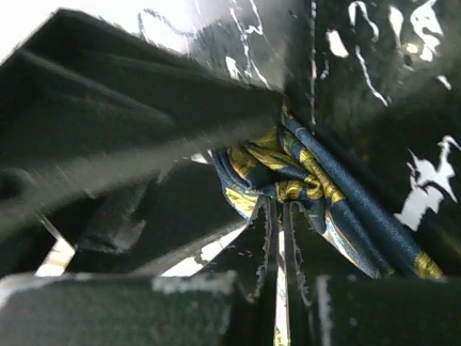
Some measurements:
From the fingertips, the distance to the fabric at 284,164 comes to 0.7 inches.
